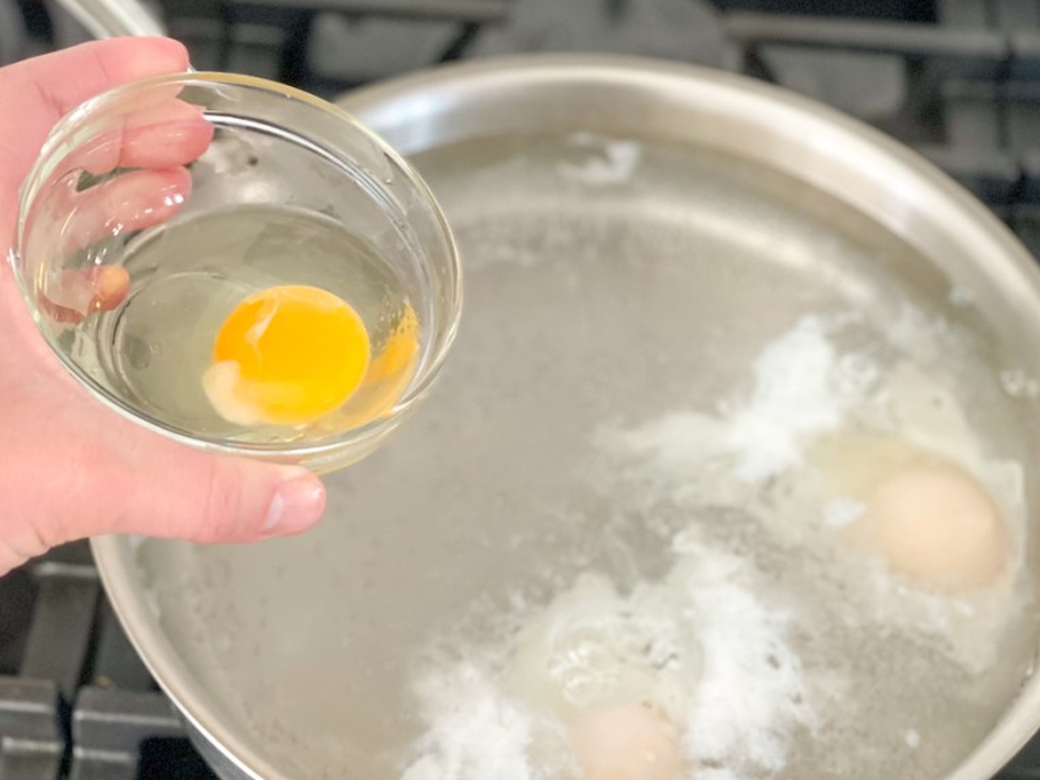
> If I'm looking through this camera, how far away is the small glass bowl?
About 471 millimeters
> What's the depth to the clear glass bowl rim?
About 459 millimeters
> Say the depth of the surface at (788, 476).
About 493 millimeters
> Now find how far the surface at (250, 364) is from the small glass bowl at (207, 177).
About 52 millimeters
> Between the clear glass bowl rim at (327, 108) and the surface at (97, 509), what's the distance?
About 99 millimeters
